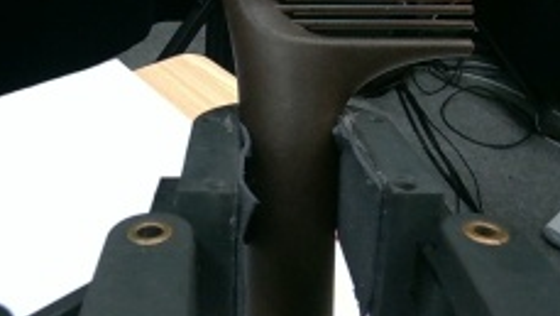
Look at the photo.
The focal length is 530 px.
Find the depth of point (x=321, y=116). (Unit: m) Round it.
Approx. 0.09 m.
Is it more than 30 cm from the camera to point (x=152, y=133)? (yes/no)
Yes.
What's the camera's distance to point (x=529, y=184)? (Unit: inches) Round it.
Approx. 57 in.
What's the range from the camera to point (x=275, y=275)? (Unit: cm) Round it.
Approx. 10 cm.
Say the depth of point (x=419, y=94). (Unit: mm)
Approx. 1729 mm.
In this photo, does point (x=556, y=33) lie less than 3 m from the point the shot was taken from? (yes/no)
Yes.
